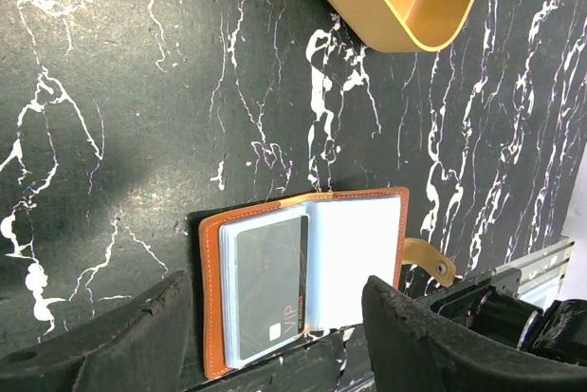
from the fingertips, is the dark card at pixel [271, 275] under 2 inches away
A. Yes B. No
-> B. No
